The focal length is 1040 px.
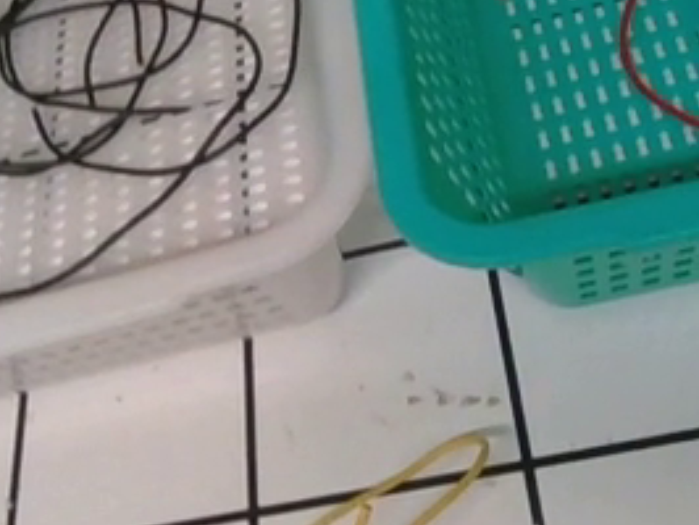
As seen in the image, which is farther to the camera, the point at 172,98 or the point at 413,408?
the point at 172,98

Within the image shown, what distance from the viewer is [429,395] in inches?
14.91

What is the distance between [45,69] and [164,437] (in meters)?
0.22

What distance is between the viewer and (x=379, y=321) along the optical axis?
40.0 cm

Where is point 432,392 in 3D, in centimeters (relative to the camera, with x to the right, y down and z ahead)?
(3.0, 4.7, 37.9)

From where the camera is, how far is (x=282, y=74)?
478 millimetres

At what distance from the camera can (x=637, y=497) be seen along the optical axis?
1.115ft

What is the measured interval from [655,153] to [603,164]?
0.79 inches

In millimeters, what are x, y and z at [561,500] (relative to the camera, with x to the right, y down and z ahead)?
(70, 79, 346)

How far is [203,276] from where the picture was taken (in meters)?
0.30

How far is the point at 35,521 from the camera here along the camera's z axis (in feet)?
1.31

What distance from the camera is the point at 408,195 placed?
11.61 inches

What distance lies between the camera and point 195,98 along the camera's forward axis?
1.589 ft

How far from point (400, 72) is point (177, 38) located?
22.0 centimetres

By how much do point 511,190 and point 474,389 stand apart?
8.3 centimetres

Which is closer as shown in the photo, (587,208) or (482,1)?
(587,208)

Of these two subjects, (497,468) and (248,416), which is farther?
(248,416)

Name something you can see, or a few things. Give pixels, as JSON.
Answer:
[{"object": "curled black cable", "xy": [119, 59]}]
